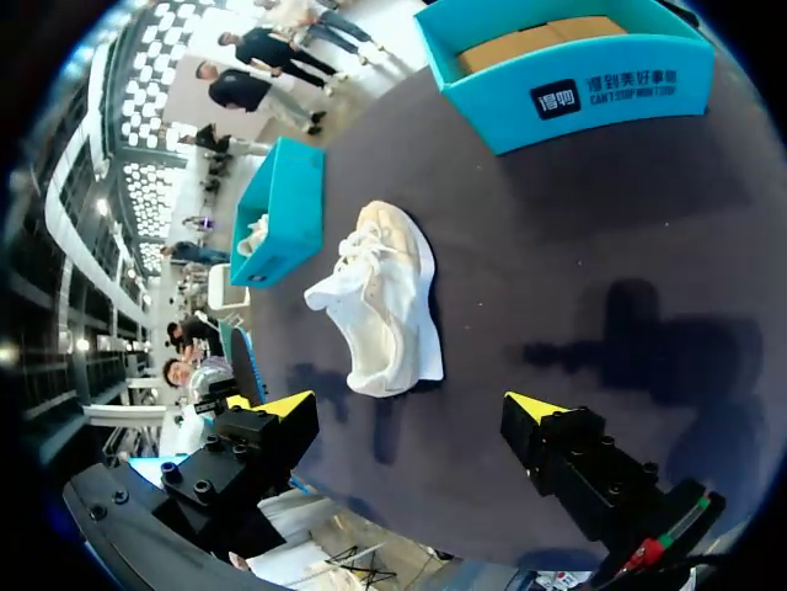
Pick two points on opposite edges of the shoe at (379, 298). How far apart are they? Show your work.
True size ≈ 21.0 cm
Edge pixels: (348, 236), (420, 378)
Size in pixels = √((420 - 348)² + (378 - 236)²) = 159 px
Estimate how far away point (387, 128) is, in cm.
44.3
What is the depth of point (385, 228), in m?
0.344
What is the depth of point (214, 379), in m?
0.337
